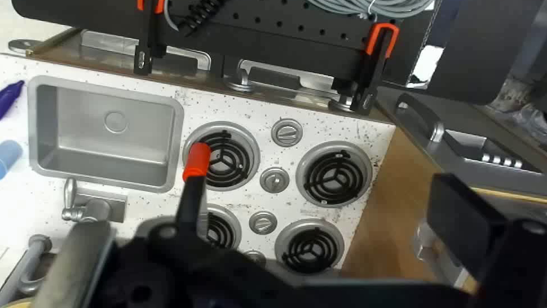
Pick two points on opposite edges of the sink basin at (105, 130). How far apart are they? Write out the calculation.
True span ≈ 25.6 cm
Edge pixels: (28, 123), (179, 146)
Span in the image = √((179 - 28)² + (146 - 123)²) = 153 px
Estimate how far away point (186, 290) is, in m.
0.098
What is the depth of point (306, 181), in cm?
72.6
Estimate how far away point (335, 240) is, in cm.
78.8
